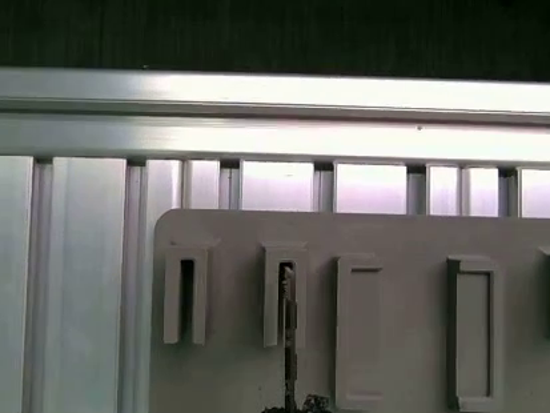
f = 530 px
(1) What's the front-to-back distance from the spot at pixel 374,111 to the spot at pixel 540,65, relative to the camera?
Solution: About 33.4 inches
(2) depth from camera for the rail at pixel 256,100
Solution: About 8.8 inches
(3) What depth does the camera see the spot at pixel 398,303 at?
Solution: About 8.5 inches
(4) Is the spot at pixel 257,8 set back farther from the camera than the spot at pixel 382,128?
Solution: Yes
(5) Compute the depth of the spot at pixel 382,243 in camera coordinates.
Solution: About 8.5 inches
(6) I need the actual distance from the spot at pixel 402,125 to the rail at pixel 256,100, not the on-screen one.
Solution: About 2.5 inches
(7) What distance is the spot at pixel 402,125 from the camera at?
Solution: About 9.0 inches
